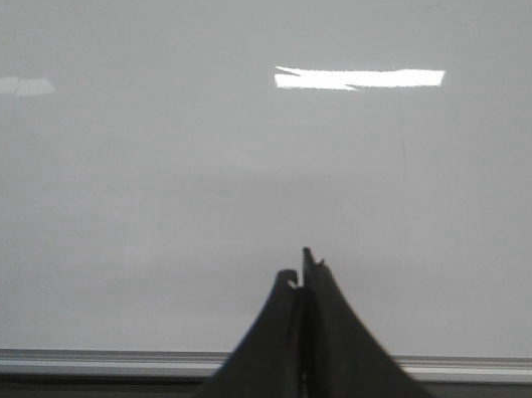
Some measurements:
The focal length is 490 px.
Input: Do you know how far the fingertips are from the whiteboard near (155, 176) in cm? Digits only.
Output: 25.7
